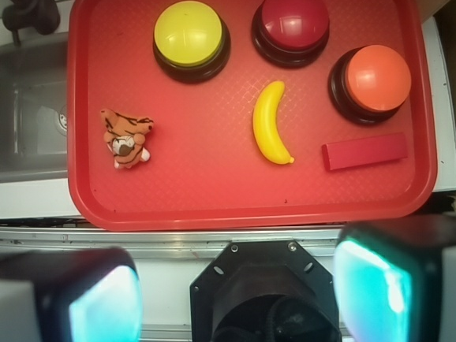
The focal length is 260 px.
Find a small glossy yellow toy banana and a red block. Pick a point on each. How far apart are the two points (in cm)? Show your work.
Small glossy yellow toy banana: at (270, 124), depth ≈ 28.7 cm
Red block: at (364, 150), depth ≈ 29.3 cm
Gap in the image plane ≈ 11.2 cm
Depth gap = 29.3 - 28.7 = 0.6 cm
Straight-line distance = sqrt(gap in the image plane^2 + depth gap^2) = sqrt(11.2^2 + 0.6^2) = 11.2 cm
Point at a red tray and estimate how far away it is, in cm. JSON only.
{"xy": [237, 202], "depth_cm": 30.2}
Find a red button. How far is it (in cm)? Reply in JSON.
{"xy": [291, 20], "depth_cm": 26.6}
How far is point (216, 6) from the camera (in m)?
0.304
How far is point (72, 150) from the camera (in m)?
0.290
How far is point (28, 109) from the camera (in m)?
0.311
